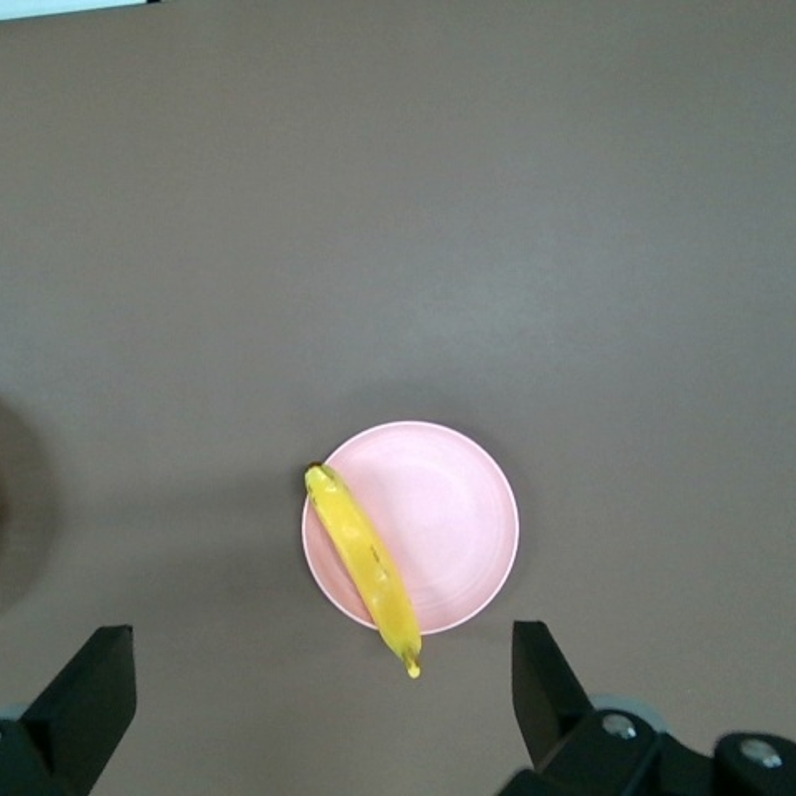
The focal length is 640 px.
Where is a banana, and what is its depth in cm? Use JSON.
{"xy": [365, 563], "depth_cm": 56.2}
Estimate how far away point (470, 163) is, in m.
0.593
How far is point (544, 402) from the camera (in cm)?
59.7
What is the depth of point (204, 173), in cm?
60.5
